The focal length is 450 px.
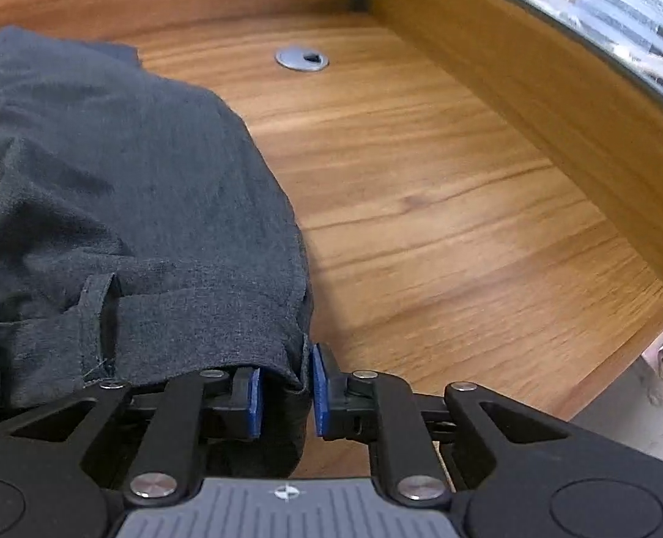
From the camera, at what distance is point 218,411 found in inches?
3.50

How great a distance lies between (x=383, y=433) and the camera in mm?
74

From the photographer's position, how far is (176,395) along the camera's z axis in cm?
8.4

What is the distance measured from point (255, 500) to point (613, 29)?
0.446 meters

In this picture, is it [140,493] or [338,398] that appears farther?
[338,398]

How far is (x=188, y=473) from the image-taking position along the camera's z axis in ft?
0.191

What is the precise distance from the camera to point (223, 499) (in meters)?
0.054

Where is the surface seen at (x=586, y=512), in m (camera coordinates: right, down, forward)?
(0.035, 0.033, 0.048)

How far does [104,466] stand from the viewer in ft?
0.211

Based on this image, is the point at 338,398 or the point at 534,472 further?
the point at 338,398

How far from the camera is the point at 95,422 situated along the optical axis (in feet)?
0.225

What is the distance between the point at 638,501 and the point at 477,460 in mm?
30

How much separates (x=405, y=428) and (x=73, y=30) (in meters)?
0.621

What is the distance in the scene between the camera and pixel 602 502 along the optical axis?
0.050m

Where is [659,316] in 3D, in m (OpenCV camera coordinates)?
(0.302, 0.048, 0.334)

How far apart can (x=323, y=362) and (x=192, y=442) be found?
52 mm

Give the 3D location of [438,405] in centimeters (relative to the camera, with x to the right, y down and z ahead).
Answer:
(2.3, 2.9, 9.1)

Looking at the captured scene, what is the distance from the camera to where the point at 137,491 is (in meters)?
0.053

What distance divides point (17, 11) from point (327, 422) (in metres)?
0.612

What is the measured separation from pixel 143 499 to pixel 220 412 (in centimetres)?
3.8

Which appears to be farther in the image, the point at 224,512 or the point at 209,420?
the point at 209,420
